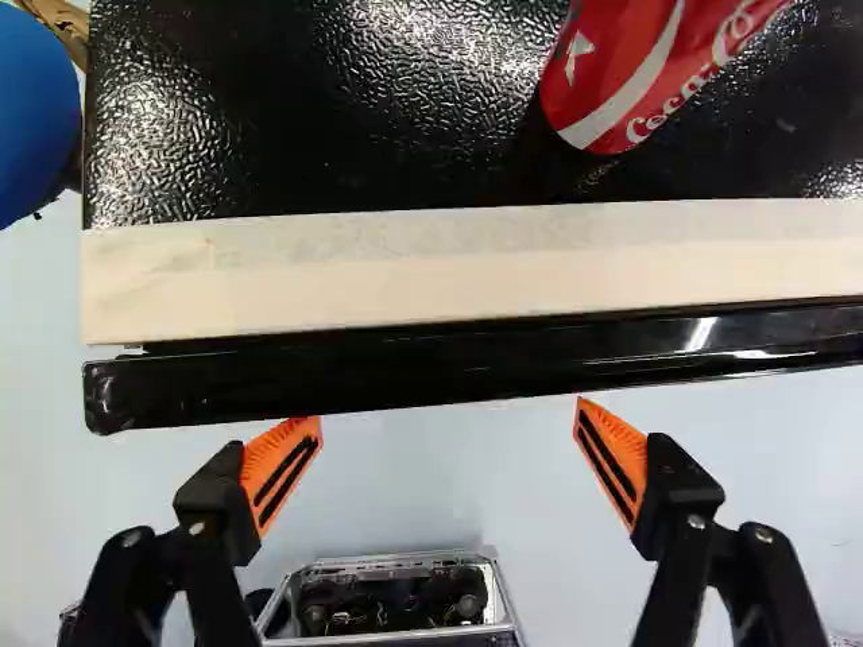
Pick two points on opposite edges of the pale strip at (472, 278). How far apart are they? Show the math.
True size ≈ 4.9 cm
Edge pixels: (468, 210), (475, 319)
Size in the image = √((475 − 468)² + (319 − 210)²) = 109 px
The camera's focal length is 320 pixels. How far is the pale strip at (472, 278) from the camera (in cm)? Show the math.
Depth = focal length × true size ÷ size in the image = 320 × 4.9 ÷ 109 = 14.4 cm
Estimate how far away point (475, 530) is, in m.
0.928
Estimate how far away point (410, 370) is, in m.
0.145
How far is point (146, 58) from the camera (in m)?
0.135
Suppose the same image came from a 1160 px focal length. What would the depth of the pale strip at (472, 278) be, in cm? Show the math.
Depth = focal length × true size ÷ size in the image = 1160 × 4.9 ÷ 109 = 52.1 cm
